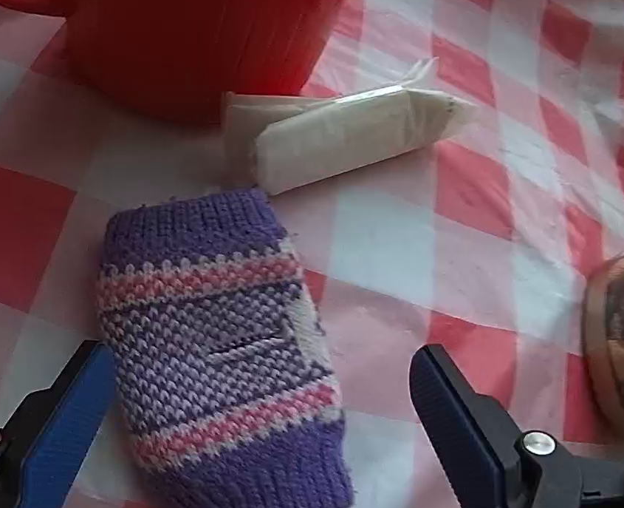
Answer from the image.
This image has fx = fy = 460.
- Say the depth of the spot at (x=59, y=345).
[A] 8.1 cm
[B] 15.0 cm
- B
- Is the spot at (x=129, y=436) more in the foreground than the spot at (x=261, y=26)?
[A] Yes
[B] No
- A
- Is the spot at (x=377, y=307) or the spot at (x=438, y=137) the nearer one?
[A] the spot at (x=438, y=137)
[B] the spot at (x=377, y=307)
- B
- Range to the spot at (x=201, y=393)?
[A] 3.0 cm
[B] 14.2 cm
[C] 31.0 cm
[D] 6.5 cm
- B
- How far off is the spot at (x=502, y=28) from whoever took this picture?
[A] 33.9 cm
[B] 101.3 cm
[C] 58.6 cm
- A
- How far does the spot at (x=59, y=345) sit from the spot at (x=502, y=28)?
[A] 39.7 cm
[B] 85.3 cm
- A
